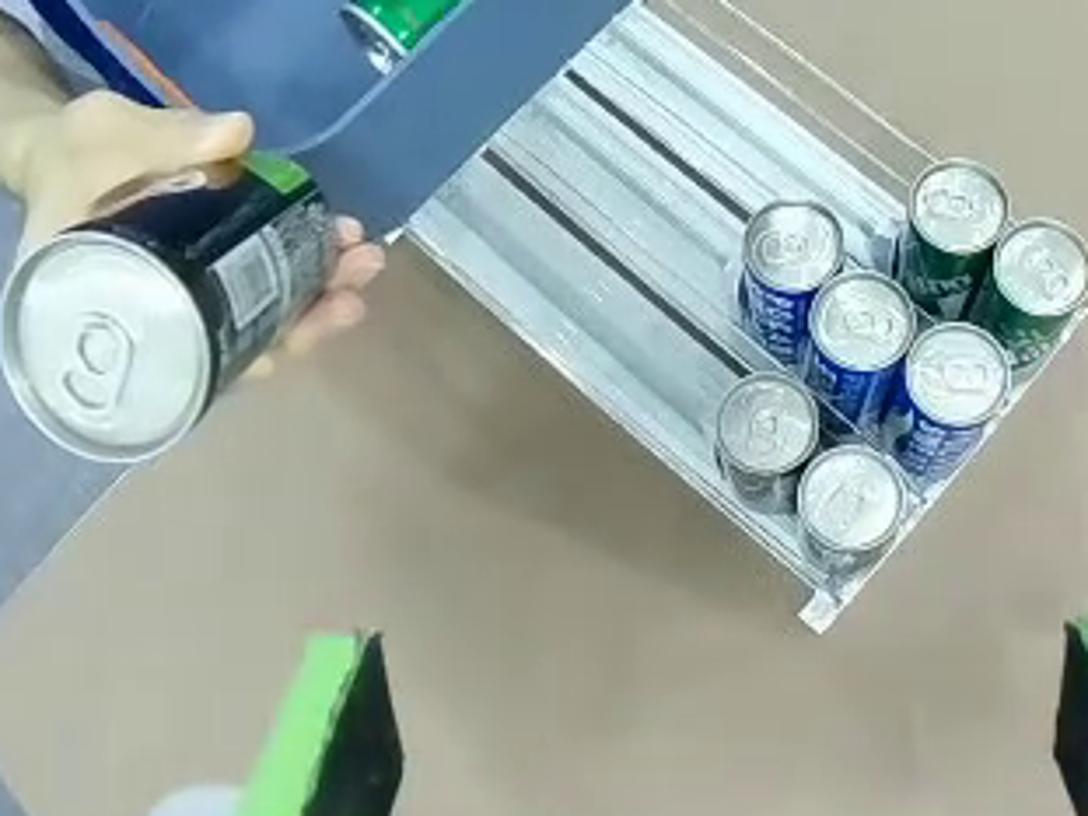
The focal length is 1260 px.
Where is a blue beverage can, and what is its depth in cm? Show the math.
Position in the image: (858, 316)
Endpoints: (808, 329), (897, 361)
Span in pixels = √((897 − 808)² + (361 − 329)²) = 95 px
Physical span ≈ 4.6 cm
Distance from the camera = focal length × physical span ÷ span in pixels = 1260 × 4.6 ÷ 95 = 61.0 cm
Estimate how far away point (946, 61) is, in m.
0.816
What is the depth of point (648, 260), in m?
0.773
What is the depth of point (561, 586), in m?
0.709
